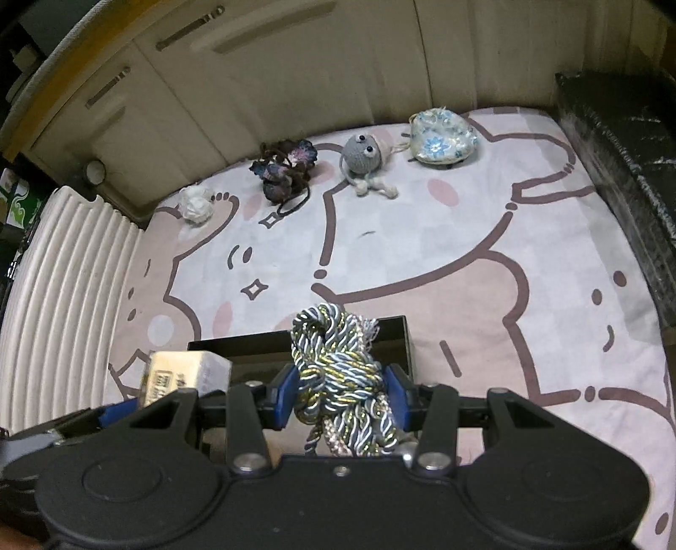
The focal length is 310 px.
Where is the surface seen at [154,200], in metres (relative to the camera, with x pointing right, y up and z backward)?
(-0.380, 0.185, -0.526)

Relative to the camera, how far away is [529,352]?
0.235m

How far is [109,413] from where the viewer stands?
15.9 centimetres

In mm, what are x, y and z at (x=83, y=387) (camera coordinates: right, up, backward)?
(-407, -146, -348)

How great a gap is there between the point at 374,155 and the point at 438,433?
0.341 metres

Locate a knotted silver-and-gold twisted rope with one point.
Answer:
(338, 364)

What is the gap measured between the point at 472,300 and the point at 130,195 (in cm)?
62.3

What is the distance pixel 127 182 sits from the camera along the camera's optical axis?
471 millimetres

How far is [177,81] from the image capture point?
0.316m

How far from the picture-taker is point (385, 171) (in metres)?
0.372

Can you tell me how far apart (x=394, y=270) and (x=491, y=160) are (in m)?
0.195

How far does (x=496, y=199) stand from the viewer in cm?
31.0

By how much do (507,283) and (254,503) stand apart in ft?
0.930

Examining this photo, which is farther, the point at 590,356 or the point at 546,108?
the point at 546,108

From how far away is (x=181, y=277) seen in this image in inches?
15.81

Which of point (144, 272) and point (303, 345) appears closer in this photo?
point (303, 345)

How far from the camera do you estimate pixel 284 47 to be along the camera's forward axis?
298 millimetres

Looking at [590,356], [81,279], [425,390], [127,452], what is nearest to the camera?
[127,452]
